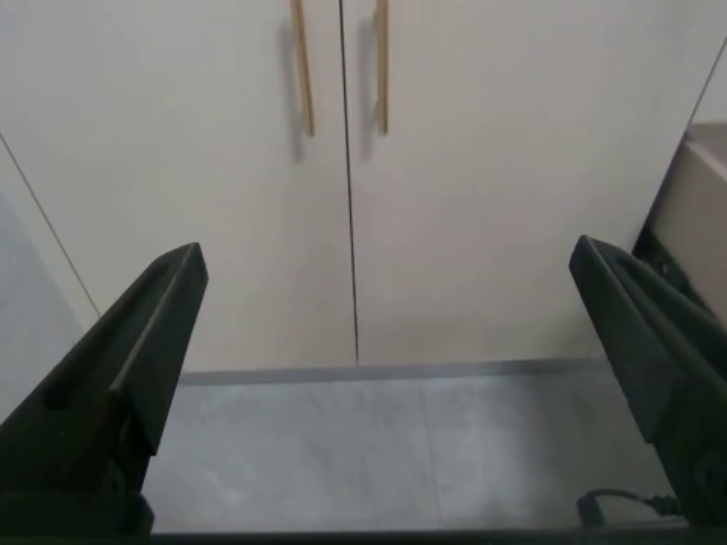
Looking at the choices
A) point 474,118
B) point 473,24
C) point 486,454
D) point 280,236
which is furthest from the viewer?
point 486,454

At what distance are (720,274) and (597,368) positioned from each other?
0.486 meters

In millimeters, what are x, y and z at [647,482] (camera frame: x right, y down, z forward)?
(493, 364, 848)

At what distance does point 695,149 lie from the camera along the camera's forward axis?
0.616 m

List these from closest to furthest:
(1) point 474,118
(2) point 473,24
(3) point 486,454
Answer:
(2) point 473,24
(1) point 474,118
(3) point 486,454

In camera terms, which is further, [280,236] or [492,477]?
[492,477]

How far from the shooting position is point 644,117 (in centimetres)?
58.4

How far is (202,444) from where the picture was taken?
904 mm

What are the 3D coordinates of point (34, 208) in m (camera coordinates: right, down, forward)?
(-0.436, -0.085, 0.636)

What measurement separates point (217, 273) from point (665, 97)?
61.8 centimetres

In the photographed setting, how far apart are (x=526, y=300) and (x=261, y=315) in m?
0.428

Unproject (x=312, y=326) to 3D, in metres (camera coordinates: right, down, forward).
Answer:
(-0.085, 0.089, 0.816)

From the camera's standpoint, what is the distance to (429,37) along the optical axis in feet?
1.676

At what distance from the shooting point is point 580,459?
88.2 cm

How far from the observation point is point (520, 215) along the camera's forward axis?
67.5 cm

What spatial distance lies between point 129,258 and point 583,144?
2.065 ft

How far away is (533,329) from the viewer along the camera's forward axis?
0.846m

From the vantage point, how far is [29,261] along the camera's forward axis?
26.90 inches

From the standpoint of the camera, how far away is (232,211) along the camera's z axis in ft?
2.134

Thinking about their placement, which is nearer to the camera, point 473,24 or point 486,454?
point 473,24

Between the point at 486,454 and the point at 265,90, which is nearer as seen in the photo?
the point at 265,90

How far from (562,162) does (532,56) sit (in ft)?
0.485

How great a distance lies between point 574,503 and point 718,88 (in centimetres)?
65.6
